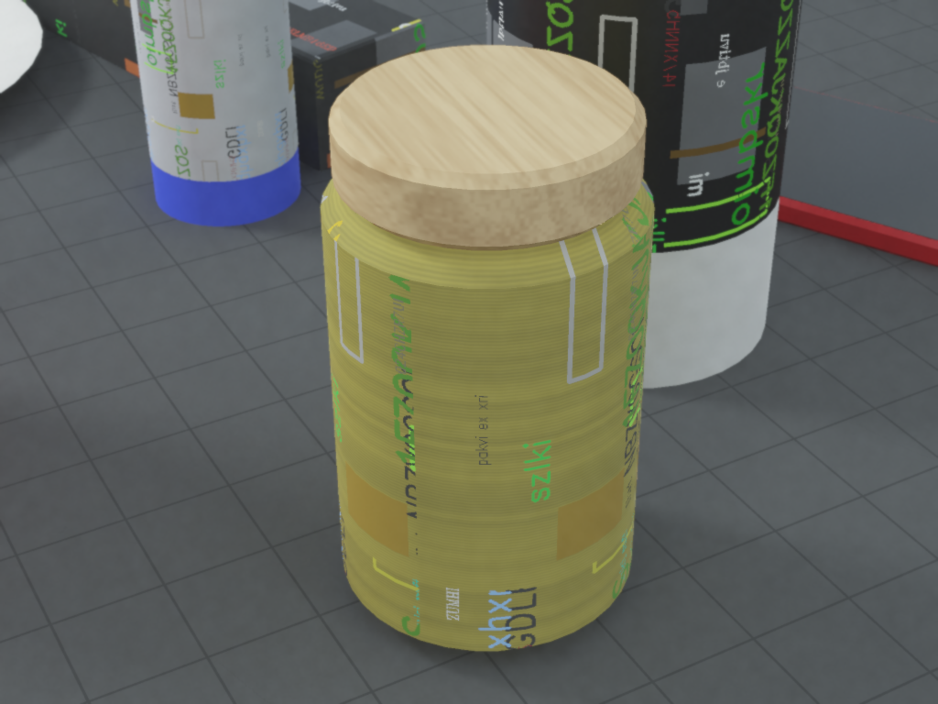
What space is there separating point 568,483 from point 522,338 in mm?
37

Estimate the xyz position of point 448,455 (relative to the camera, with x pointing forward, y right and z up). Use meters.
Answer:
(0.305, -0.004, -0.019)

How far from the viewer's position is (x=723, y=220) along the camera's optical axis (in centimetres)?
39.6

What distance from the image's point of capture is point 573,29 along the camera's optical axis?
369 mm

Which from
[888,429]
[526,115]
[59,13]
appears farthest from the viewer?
[59,13]

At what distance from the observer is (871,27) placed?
610 millimetres

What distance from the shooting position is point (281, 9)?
46.7 centimetres

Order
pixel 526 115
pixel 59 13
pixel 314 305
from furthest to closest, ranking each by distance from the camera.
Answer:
pixel 59 13 → pixel 314 305 → pixel 526 115

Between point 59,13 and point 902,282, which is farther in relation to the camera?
point 59,13

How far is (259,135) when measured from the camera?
1.564 feet

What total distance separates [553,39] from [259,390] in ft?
0.39

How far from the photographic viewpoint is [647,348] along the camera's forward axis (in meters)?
0.41

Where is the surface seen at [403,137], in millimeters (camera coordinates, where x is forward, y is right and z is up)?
(287, -11, 38)

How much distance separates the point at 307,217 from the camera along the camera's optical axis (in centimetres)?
49.3

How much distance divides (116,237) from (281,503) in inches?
5.42

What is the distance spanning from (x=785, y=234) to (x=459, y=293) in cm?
22.1

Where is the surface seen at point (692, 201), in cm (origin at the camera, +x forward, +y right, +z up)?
(38.9, 5.3, 3.6)

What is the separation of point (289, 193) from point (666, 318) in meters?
0.14

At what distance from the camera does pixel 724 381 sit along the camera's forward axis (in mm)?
420

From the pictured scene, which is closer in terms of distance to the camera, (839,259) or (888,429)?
(888,429)

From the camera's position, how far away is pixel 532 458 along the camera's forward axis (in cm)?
30.6

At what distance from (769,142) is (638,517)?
9.7 centimetres
